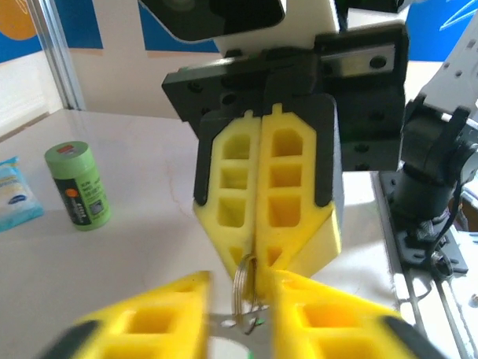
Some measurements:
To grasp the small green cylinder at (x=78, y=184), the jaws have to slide left.
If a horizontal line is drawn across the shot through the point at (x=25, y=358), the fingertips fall above it.
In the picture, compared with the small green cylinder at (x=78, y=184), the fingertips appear lower.
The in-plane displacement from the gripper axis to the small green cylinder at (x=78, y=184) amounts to 188 mm to the left and 97 mm down.
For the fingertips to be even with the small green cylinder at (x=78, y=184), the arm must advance 248 mm.
